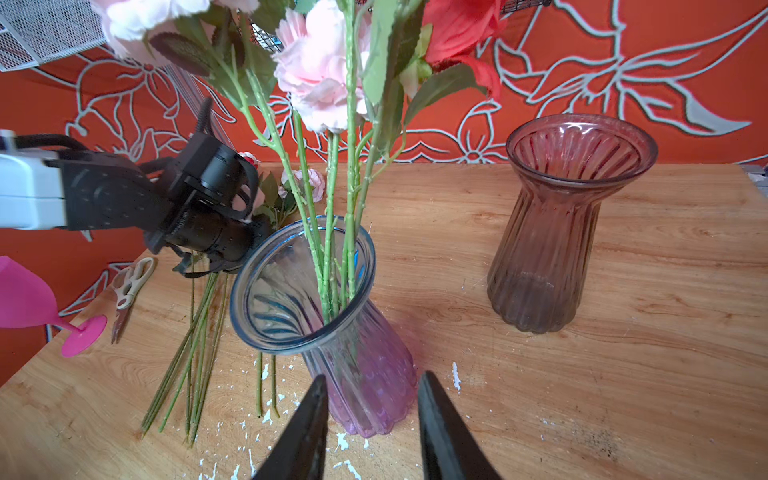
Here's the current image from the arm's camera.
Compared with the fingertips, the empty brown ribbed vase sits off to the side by 157 millimetres right.
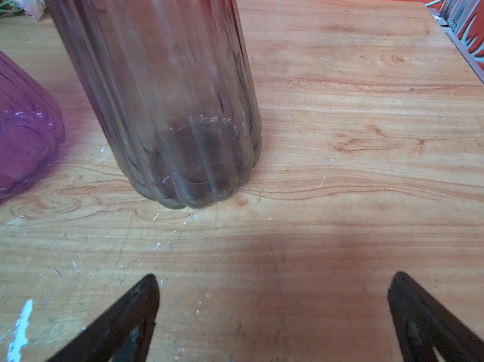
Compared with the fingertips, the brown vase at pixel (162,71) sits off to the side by 51 millimetres left.
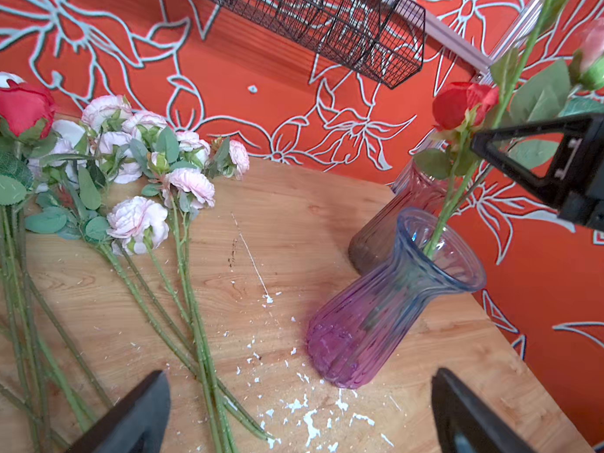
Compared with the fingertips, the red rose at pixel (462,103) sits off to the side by 189 millimetres right.
